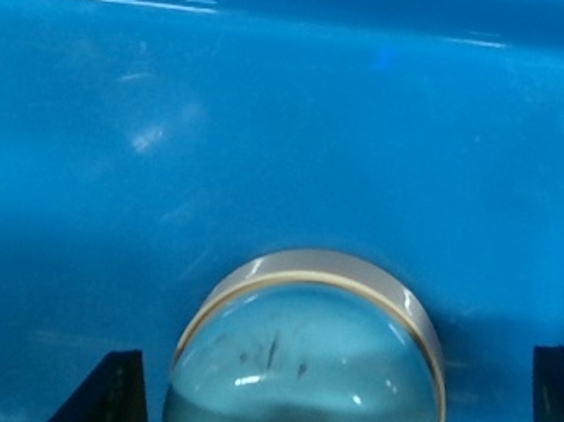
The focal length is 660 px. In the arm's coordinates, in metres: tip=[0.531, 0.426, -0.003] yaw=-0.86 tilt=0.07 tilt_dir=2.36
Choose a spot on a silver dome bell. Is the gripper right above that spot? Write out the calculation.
Silver dome bell: at (305, 392)
Going straight down, the gripper lands at: (338, 359)
Gap right in the picture ≈ -0.001 m
Gap up in the picture ≈ 0.013 m (measured in the arm's xy plane; from this camera angle, the point appears below the landing spot)
Picture right, in the arm's axes = (cos(yaw), sin(yaw)) = (cos(-0.86), sin(-0.86)) = (0.652, -0.758)
Picture up, in the arm's axes = (-sin(yaw), cos(yaw)) = (0.758, 0.652)
Move = gap right * picture right + gap up * picture up = -0.001 * (0.652, -0.758) + 0.013 * (0.758, 0.652) = (0.009, 0.009) m
Goal = tip + move = (0.531, 0.426) + (0.009, 0.009) = (0.540, 0.435) m
Distance to move = sqrt(0.009^2 + 0.009^2) = 0.013 m
Lined up (within 0.02 m)? 0.013 < 0.02, so yes
